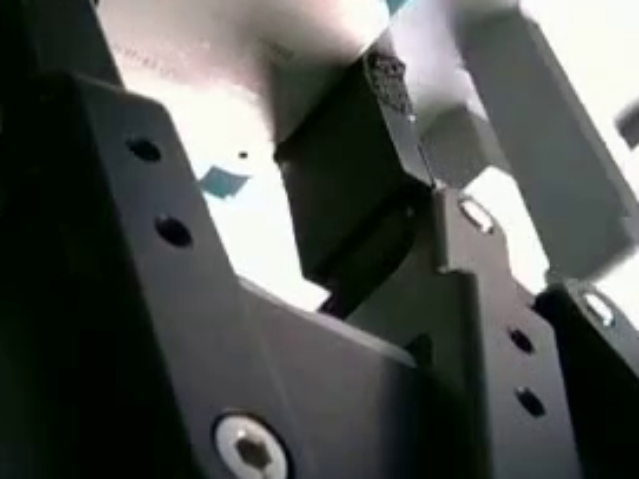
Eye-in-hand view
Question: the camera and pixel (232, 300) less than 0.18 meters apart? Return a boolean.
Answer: true

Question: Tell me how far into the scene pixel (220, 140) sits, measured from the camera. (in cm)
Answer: ~16.2 centimeters

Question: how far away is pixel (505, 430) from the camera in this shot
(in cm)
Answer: ~9.3 centimeters

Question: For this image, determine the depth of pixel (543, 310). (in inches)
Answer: ~5.0 inches

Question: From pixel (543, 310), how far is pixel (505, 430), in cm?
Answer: ~3.7 centimeters

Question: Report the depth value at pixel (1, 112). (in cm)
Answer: ~9.9 centimeters

